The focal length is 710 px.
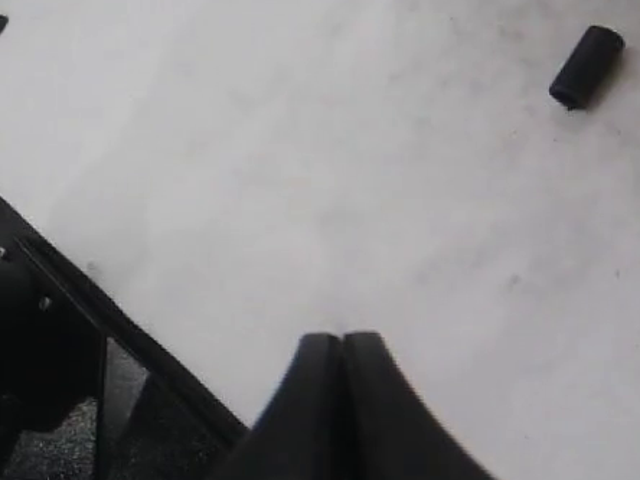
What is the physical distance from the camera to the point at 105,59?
534mm

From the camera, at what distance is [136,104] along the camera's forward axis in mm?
495

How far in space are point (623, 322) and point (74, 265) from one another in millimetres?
340

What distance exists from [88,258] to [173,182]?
77mm

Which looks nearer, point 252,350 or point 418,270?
point 418,270

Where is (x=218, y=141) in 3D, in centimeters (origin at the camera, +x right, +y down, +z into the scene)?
(-6.3, -6.1, 43.6)

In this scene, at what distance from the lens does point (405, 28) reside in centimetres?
38.6

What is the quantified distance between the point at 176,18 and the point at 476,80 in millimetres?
252

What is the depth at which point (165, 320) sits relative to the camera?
40.9 cm

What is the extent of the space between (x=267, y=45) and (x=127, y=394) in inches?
8.83

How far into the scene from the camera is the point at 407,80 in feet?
1.226

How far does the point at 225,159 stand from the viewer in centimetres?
42.8

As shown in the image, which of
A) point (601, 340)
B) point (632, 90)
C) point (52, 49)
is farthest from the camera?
point (52, 49)

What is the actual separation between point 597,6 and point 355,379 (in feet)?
0.957

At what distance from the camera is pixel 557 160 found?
0.313 m

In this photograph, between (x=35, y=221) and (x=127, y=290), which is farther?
(x=35, y=221)

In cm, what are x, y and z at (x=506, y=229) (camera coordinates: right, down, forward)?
(8.4, -0.5, 31.5)

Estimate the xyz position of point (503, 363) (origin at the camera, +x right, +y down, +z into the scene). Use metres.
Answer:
(0.077, 0.051, 0.297)

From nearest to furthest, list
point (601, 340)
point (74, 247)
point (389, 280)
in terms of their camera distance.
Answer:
1. point (601, 340)
2. point (389, 280)
3. point (74, 247)

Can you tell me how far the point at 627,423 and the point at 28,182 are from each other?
1.440 ft

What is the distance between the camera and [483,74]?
0.349 metres

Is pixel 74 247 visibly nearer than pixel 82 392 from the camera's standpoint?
No

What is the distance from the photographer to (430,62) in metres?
0.369
